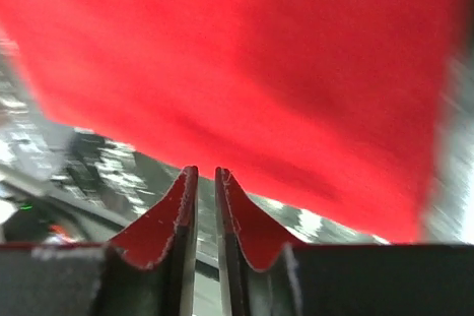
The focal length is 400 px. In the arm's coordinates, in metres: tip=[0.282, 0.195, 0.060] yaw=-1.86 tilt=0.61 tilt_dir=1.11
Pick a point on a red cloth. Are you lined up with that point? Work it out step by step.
Red cloth: pixel (263, 27)
Spot straight below the gripper: (252, 121)
Error right in the picture: about 0.002 m
Error up in the picture: about 0.046 m
Picture right, in the arm's axes = (cos(yaw), sin(yaw)) = (cos(-1.86), sin(-1.86)) = (-0.285, -0.958)
Picture up, in the arm's axes = (-sin(yaw), cos(yaw)) = (0.958, -0.285)
Move = error right * picture right + error up * picture up = 0.002 * (-0.285, -0.958) + 0.046 * (0.958, -0.285) = (0.043, -0.015) m
New position = tip + move = (0.282, 0.195) + (0.043, -0.015) = (0.325, 0.180) m
Length of the move = sqrt(0.043^2 + (-0.015)^2) = 0.046 m
Lined up (within 0.02 m)? 0.046 >= 0.02, so no
